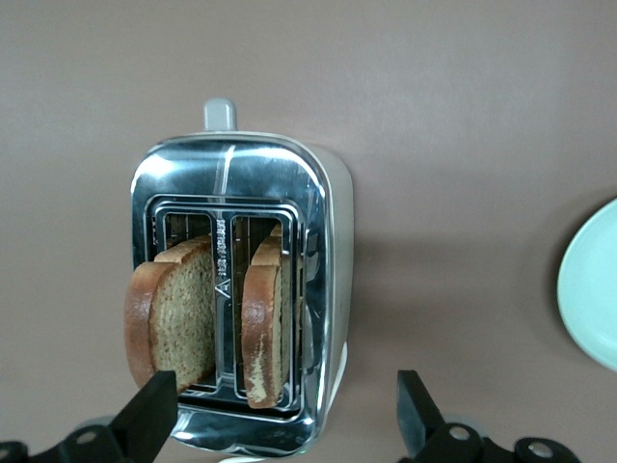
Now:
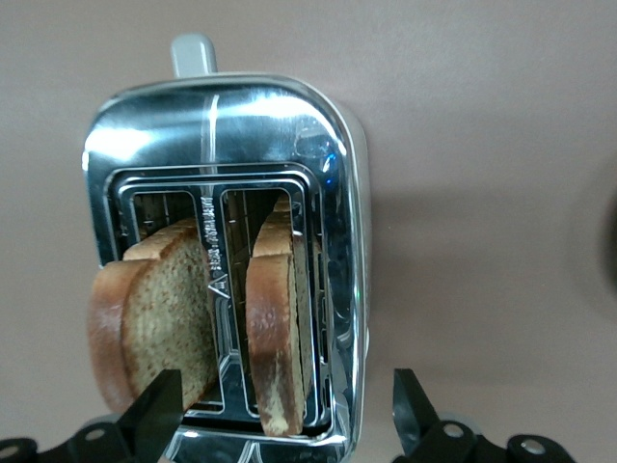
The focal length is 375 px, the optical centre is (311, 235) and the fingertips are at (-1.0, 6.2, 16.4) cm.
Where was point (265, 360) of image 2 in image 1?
[252, 339]
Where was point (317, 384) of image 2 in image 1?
[293, 374]
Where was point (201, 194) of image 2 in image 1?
[217, 217]
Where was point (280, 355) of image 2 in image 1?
[264, 336]
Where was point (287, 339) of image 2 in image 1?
[270, 324]
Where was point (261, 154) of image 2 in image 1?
[263, 192]
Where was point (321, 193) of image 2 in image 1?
[305, 223]
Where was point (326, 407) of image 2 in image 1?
[298, 395]
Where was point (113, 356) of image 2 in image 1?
[141, 330]
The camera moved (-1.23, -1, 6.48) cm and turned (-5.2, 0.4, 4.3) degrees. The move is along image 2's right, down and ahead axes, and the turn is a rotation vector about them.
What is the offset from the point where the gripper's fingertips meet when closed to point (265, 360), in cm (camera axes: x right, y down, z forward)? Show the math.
In image 1: (252, 339)
Lens distortion: small
Corrected for the turn = (252, 339) rotated by (5.2, -0.4, -4.3) degrees = (257, 307)
Shift in y = 307 − 360 = -53 px
Pixels from centre = 307 − 235 = 72 px
Depth = (focal length × move down − pixels from centre × move ahead) ÷ shift = (375 × (-1) − 72 × 6.48) ÷ (-53) = (-375 − 466.56) ÷ (-53) = -841.56 ÷ (-53) = 15.9 cm
Right of the camera = (x − centre x) × depth ÷ focal length = (265 − 311) × 15.9 ÷ 375 = -2.0 cm
Down from the camera = (y − centre y) × depth ÷ focal length = (360 − 235) × 15.9 ÷ 375 = 5.3 cm
From the fingertips = (right, down, depth) − fingertips = (-2.0, 5.3, 15.9) − (-1.0, 6.2, 16.4) = (-1.0, -0.9, -0.5) cm
Between the fingers? yes
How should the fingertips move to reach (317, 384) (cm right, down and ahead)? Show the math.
In image 1: (293, 374)
Lens distortion: small
Corrected for the turn = (293, 374) rotated by (5.2, -0.4, -4.3) degrees = (300, 338)
Shift in y = 338 − 384 = -46 px
Pixels from centre = 338 − 235 = 103 px
Depth = (focal length × move down − pixels from centre × move ahead) ÷ shift = (375 × (-1) − 103 × 6.48) ÷ (-46) = (-375 − 667.44) ÷ (-46) = -1042.44 ÷ (-46) = 22.7 cm
Right of the camera = (x − centre x) × depth ÷ focal length = (317 − 311) × 22.7 ÷ 375 = 0.4 cm
Down from the camera = (y − centre y) × depth ÷ focal length = (384 − 235) × 22.7 ÷ 375 = 9.0 cm
From the fingertips = (right, down, depth) − fingertips = (0.4, 9.0, 22.7) − (-1.0, 6.2, 16.4) = (1.4, 2.8, 6.3) cm
Between the fingers? no
